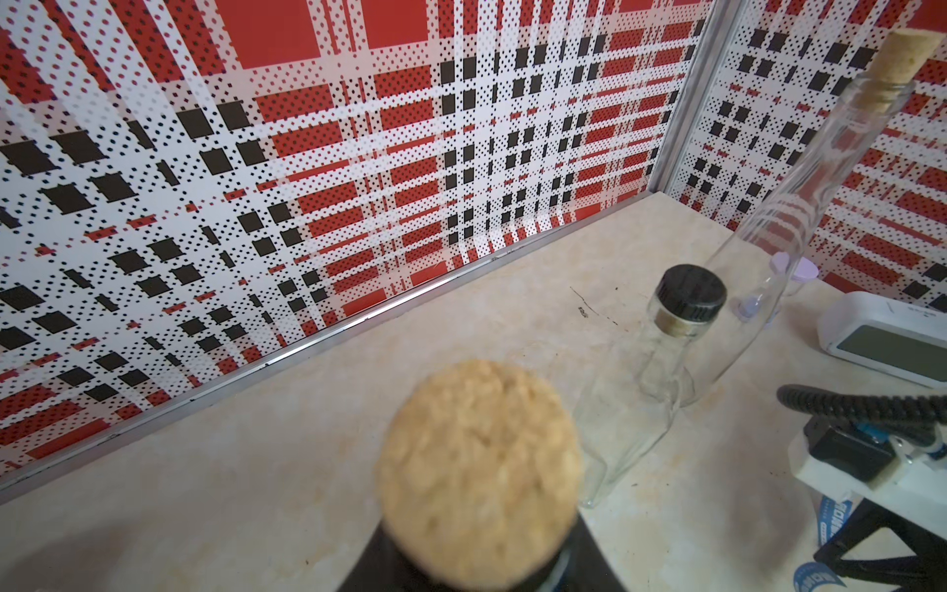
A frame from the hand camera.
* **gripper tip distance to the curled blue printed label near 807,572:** 33.1 cm.
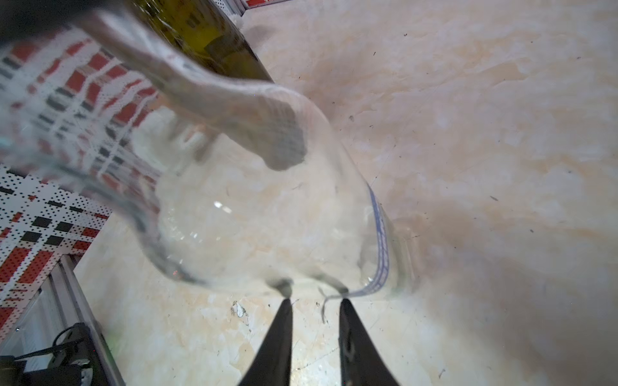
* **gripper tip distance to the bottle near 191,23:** 21.4 cm.
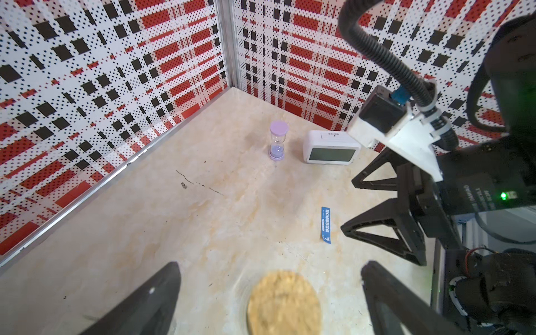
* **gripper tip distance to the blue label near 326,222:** 36.2 cm.
